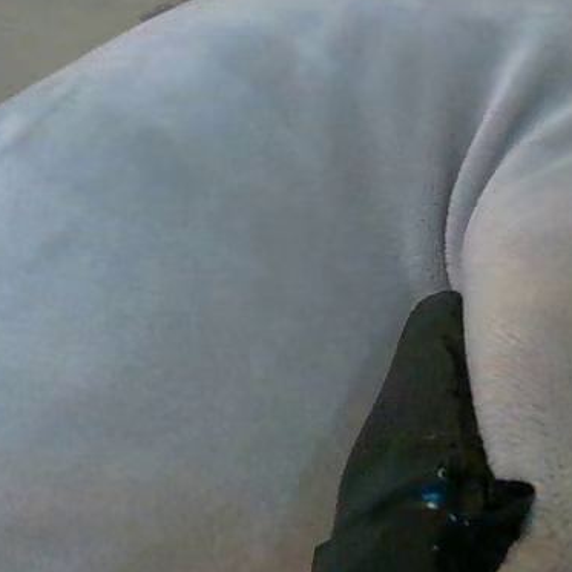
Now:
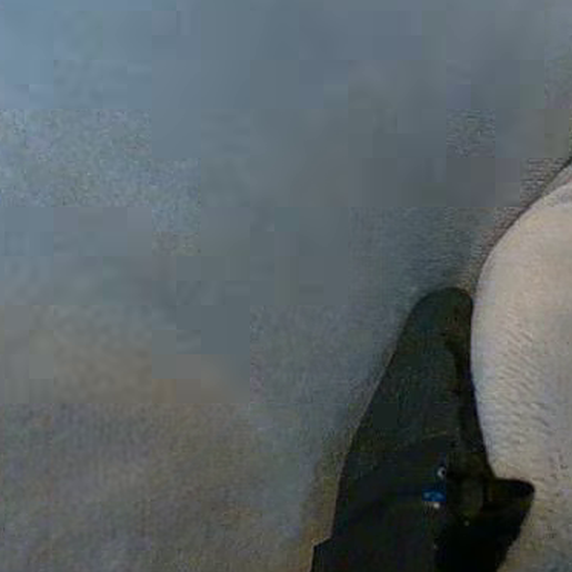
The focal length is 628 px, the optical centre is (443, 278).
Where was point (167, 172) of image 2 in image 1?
out of view
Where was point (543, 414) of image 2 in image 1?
moved
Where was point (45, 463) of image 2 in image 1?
out of view
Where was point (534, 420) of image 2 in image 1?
moved
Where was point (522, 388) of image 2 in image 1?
moved
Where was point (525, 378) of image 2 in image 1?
moved
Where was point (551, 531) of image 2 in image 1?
moved
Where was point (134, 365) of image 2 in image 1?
out of view
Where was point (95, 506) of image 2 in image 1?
out of view
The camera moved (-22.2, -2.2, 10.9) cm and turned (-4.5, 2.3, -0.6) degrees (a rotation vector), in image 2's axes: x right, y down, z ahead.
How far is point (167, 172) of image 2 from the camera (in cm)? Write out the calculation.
In image 1: out of view, so can't triangulate
Estimated depth ≈ 8.1 cm
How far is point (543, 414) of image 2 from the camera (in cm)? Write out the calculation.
In image 1: it moved, so can't triangulate
Estimated depth ≈ 6.2 cm
